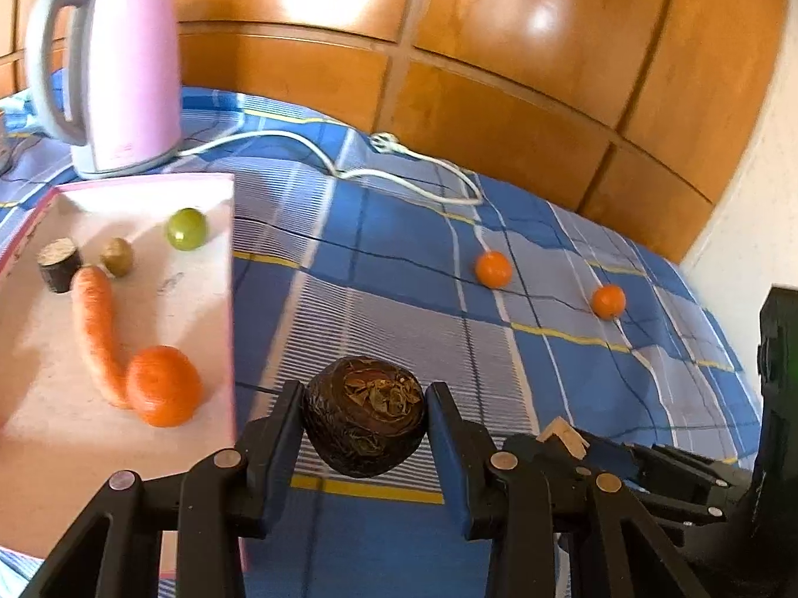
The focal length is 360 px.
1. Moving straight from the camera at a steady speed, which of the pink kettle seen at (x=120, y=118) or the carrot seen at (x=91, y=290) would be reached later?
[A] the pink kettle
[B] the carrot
[A]
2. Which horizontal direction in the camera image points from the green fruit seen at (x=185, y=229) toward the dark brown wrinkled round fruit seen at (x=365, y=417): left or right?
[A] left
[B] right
[B]
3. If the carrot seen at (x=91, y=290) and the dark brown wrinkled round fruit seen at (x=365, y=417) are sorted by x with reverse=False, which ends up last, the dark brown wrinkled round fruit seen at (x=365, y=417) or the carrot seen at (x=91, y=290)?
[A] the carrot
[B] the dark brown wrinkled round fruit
[B]
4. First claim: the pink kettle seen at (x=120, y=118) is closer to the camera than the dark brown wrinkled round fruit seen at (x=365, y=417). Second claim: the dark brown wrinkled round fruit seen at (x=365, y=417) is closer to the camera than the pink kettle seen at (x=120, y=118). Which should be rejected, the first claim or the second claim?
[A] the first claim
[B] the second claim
[A]
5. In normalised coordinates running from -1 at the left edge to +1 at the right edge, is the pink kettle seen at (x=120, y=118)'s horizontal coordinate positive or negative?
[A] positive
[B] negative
[B]
